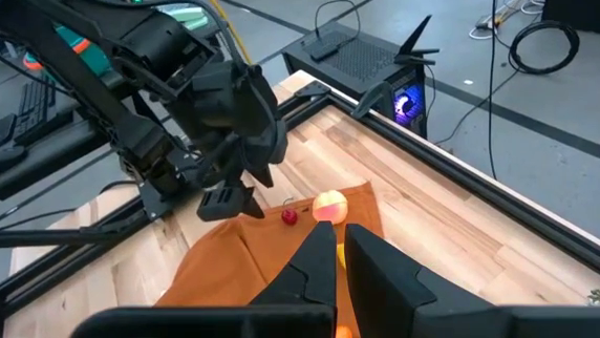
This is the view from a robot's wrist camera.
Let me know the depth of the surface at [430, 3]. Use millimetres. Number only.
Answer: 2687
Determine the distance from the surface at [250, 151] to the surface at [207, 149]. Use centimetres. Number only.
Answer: 5.2
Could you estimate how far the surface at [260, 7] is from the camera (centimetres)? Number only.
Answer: 374.3
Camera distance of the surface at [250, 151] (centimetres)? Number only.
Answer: 42.5
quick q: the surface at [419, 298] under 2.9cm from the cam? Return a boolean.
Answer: False
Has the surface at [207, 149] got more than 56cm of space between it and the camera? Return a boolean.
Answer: False
